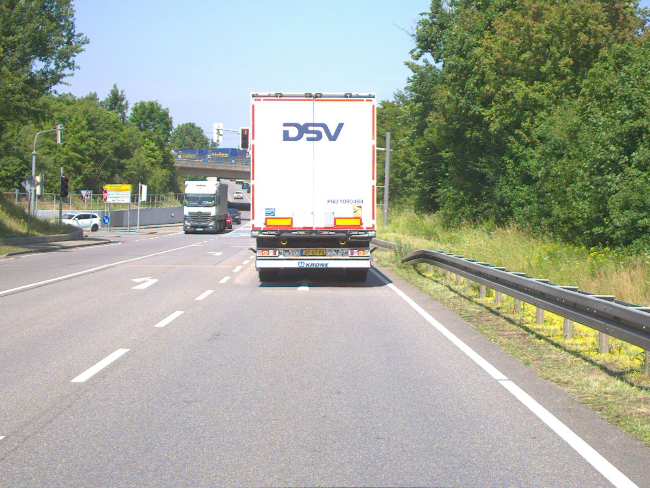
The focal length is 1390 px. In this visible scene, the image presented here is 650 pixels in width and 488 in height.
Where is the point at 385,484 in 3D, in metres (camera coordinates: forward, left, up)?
(7.84, -0.34, -1.35)

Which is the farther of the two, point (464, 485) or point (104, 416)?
point (104, 416)

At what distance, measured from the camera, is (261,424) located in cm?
1013

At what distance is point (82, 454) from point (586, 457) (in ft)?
10.4

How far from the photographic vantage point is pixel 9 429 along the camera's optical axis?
31.8 ft

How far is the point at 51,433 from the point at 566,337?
28.5ft

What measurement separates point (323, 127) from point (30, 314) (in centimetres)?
951

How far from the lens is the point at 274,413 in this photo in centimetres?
1057

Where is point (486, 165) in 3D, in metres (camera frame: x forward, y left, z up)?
(54.00, -6.25, 3.02)

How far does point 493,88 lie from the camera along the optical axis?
4656cm

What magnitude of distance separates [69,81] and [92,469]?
60.1 m

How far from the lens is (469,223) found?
57.0 metres

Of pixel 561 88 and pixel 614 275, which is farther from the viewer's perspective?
pixel 561 88

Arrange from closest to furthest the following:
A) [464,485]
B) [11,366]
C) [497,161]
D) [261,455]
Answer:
[464,485] → [261,455] → [11,366] → [497,161]

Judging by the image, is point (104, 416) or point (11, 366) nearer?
point (104, 416)

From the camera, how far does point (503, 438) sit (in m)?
9.52

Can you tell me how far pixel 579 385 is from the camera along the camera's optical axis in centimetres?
1228

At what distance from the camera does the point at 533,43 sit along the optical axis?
45.8m

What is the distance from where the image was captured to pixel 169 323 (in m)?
18.7

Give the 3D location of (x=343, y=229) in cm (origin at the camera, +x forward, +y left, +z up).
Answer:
(2791, -36, 30)

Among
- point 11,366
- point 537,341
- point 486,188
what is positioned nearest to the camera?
point 11,366

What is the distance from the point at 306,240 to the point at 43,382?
19.3 metres

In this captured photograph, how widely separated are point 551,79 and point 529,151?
245cm
